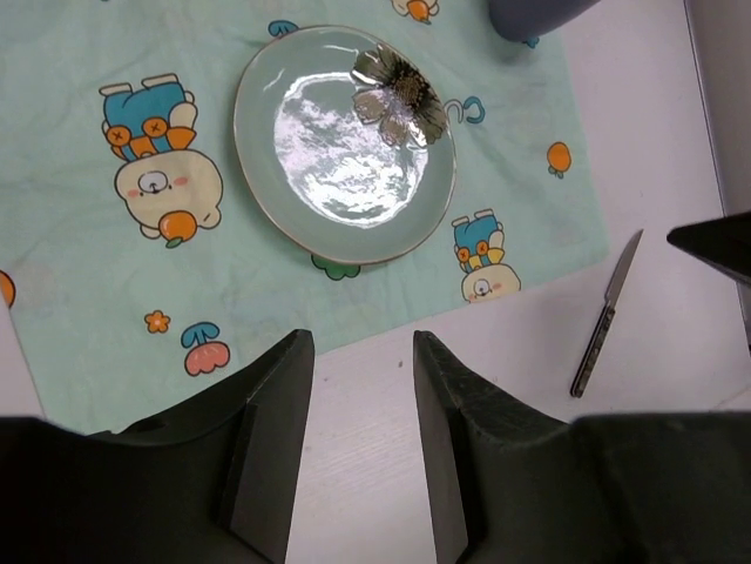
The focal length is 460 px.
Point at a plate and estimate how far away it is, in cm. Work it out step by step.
Position in the image: (345, 143)
Endpoints: (306, 28), (383, 260)
Apparent span = sqrt((383 - 306)^2 + (260 - 28)^2) = 244 px
Actual span: about 20.1 cm
Depth = focal length * actual span / apparent span = 460 * 20.1 / 244 = 37.9 cm
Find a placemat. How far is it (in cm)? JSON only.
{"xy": [134, 314], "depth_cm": 31.6}
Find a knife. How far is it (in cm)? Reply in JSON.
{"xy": [627, 257], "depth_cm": 55.4}
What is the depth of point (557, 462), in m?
0.040
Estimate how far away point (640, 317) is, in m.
0.559
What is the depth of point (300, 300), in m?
0.369
